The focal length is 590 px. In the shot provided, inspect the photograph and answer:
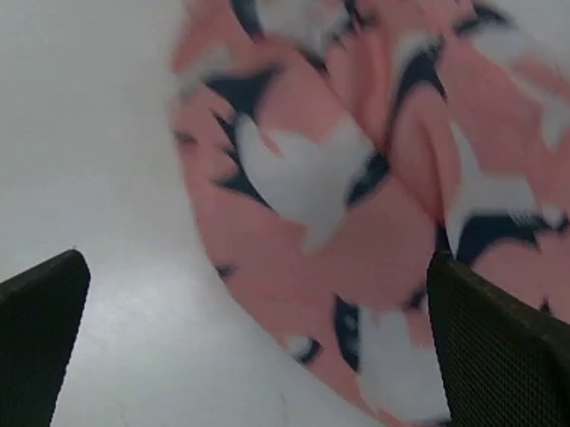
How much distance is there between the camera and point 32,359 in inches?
4.57

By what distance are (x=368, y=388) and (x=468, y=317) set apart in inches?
11.88

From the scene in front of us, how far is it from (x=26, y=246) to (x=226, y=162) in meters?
0.15

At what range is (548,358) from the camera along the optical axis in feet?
0.28

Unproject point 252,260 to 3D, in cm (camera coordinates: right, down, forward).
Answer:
(-2.3, 3.2, 41.4)

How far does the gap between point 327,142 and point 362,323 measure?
12.8cm

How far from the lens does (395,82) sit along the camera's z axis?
43.1cm

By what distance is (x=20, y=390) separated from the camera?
0.11 m

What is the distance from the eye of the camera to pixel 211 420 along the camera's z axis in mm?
406

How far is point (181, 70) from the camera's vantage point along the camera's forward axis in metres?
0.43

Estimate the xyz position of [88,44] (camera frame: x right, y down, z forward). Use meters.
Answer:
(-0.145, -0.125, 0.431)

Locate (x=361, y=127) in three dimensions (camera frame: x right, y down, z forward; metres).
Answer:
(0.054, -0.062, 0.426)

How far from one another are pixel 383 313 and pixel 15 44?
1.077ft

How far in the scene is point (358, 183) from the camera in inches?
16.56

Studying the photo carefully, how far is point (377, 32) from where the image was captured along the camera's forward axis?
435 mm

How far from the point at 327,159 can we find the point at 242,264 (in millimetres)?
96

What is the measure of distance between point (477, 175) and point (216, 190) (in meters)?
0.18

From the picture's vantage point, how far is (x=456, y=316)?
0.12 m
